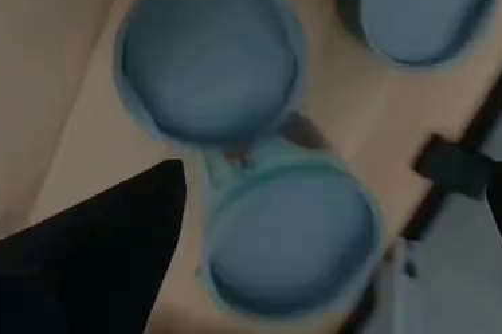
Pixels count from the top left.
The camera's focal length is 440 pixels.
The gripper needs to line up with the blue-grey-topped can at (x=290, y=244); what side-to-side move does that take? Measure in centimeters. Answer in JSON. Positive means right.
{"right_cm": -1.5}
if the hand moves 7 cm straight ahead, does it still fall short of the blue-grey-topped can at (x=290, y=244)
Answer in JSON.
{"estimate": false}
